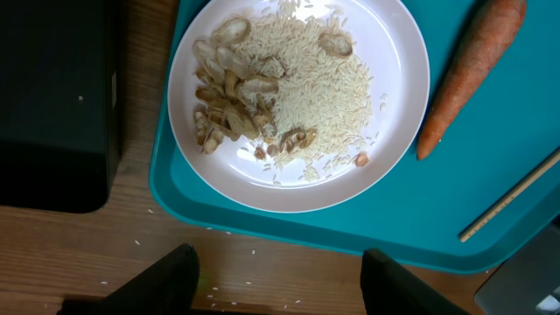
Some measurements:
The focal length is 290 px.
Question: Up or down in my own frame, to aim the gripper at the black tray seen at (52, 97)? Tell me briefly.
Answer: It's up.

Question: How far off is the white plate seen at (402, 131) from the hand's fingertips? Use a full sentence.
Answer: The white plate seen at (402, 131) lies roughly 6.9 in from the fingertips.

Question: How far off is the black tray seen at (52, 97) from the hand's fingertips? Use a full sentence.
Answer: The black tray seen at (52, 97) lies roughly 8.3 in from the fingertips.

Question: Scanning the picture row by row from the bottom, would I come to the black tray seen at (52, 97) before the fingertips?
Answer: No.

